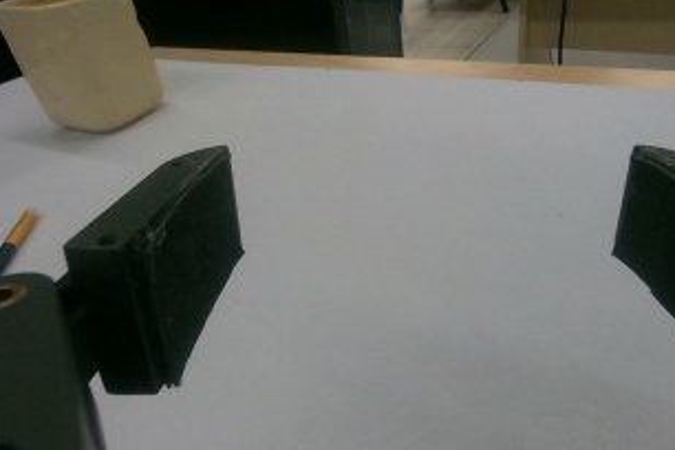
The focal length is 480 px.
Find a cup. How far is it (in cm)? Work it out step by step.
Location: (80, 54)
Opposite edges: (24, 79), (143, 31)
Size in the image = sqrt((143 - 24)**2 + (79 - 31)**2) = 128 px
Actual size ~ 10.6 cm
Depth = focal length * actual size / size in the image = 480 * 10.6 / 128 = 39.8 cm
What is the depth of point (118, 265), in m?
0.066
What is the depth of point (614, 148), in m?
0.317
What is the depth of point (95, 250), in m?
0.066
